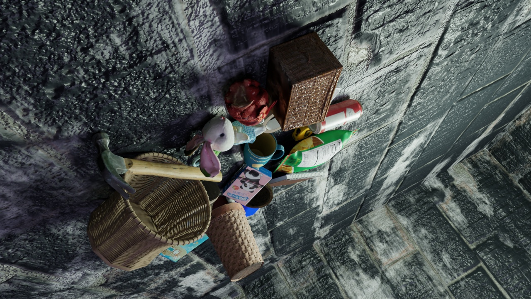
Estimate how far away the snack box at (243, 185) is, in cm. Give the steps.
Endpoints: (262, 166), (234, 201)
Actual size ≈ 13.8 cm
Size in pixels = sqrt((262 - 234)^2 + (201 - 166)^2) = 45 px
Focal length ≈ 380 px
Depth = focal length * actual size / size in pixels = 380 * 13.8 / 45 = 116.5 cm
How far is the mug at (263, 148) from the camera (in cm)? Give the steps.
Endpoints: (245, 163), (283, 146)
Actual size ≈ 11.4 cm
Size in pixels = sqrt((283 - 245)^2 + (163 - 146)^2) = 42 px
Depth = focal length * actual size / size in pixels = 380 * 11.4 / 42 = 103.1 cm
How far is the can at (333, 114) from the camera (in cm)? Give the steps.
Endpoints: (308, 126), (361, 105)
Actual size ≈ 16.8 cm
Size in pixels = sqrt((361 - 308)^2 + (126 - 105)^2) = 57 px
Depth = focal length * actual size / size in pixels = 380 * 16.8 / 57 = 112.0 cm
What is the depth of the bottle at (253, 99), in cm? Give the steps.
Endpoints: (230, 84), (264, 118)
Actual size ≈ 10.3 cm
Size in pixels = sqrt((264 - 230)^2 + (118 - 84)^2) = 48 px
Depth = focal length * actual size / size in pixels = 380 * 10.3 / 48 = 81.5 cm
